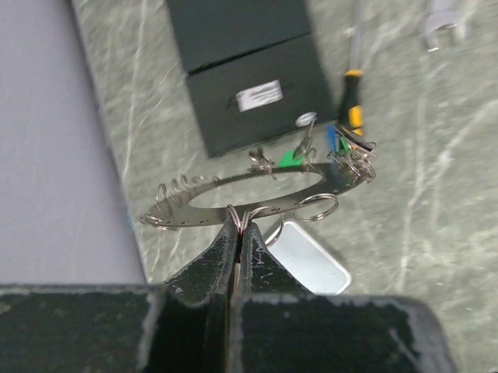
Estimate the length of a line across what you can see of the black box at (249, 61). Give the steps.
Actual span ≈ 15.2 cm
Edges: (187, 79), (314, 44)
Apparent span = √((314 - 187)² + (79 - 44)²) = 132 px
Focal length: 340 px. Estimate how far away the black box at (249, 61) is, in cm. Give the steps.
Depth = focal length · actual span / apparent span = 340 · 15.2 / 132 = 39.2 cm
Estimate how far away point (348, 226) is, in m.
0.406
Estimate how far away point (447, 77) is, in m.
0.381
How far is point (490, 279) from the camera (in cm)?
38.9
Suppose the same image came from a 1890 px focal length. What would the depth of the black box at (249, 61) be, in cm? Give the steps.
Depth = focal length · actual span / apparent span = 1890 · 15.2 / 132 = 217.6 cm
